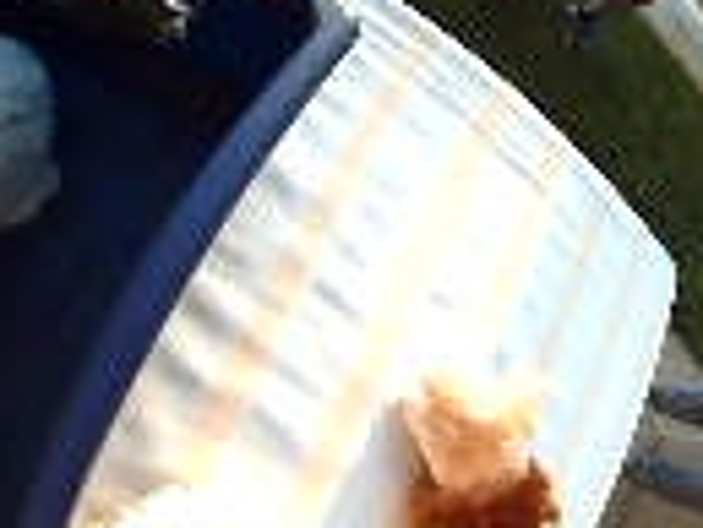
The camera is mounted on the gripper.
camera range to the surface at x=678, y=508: 113.8 centimetres.
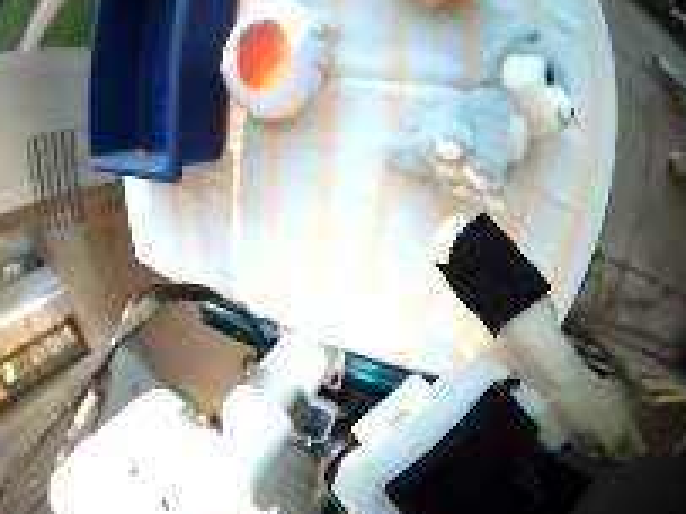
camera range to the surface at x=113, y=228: 188.2 centimetres.
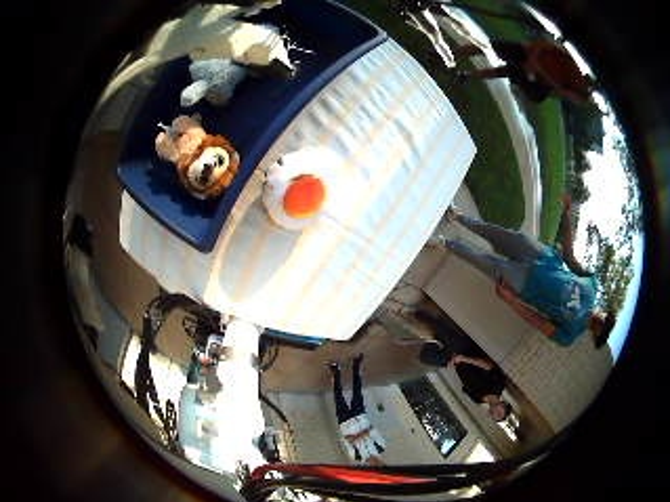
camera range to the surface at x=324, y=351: 182.2 centimetres.
